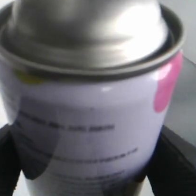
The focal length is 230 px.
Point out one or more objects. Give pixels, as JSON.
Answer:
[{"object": "spray can", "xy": [86, 121]}]

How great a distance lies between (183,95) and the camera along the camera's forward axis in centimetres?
82.1

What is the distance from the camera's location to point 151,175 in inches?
4.40

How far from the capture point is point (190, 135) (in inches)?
34.85

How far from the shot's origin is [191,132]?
878 millimetres

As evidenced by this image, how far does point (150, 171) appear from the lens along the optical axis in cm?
11.4

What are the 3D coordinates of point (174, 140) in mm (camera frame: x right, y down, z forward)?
(31, 17, 100)

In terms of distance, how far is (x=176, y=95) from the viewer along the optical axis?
0.830 metres

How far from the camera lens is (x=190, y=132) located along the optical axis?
0.879m

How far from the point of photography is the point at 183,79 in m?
0.790

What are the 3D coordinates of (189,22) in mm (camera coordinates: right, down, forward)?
(268, -221, 701)
